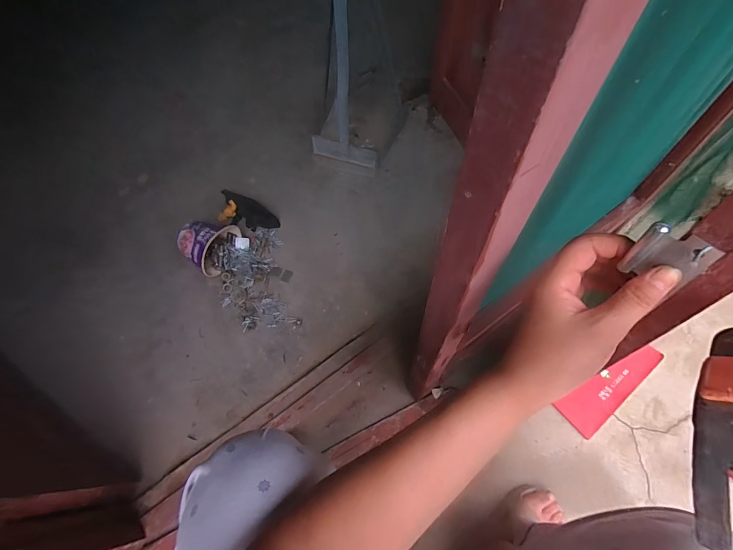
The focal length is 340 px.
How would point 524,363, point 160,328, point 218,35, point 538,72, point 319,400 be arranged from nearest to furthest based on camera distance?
point 538,72, point 524,363, point 319,400, point 160,328, point 218,35

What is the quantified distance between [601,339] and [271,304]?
31.20 inches

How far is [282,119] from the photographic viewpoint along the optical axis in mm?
1161

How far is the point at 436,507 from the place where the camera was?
0.258 meters

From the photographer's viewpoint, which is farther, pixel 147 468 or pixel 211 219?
pixel 211 219

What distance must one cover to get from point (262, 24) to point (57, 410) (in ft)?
5.087

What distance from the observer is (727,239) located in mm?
185

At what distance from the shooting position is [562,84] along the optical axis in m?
0.150

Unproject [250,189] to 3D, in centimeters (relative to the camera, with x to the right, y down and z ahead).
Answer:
(-37.3, -27.7, 111.1)

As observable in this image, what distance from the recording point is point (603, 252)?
242 mm

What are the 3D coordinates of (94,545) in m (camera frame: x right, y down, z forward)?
(-0.450, 0.447, 0.570)

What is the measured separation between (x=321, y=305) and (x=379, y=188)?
0.425 metres

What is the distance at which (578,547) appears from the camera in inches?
13.83

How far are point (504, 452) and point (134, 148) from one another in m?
1.342

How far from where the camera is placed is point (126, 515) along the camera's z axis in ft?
2.167

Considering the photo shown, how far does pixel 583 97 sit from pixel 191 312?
95.1 centimetres

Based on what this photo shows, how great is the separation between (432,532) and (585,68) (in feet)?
2.636

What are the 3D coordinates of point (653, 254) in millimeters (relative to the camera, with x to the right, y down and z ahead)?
(184, -13, 221)

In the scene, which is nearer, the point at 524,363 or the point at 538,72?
the point at 538,72

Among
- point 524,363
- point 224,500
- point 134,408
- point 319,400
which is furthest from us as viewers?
point 134,408

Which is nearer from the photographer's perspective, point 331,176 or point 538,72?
point 538,72

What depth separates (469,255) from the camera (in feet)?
0.879

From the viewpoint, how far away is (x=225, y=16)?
146.3cm
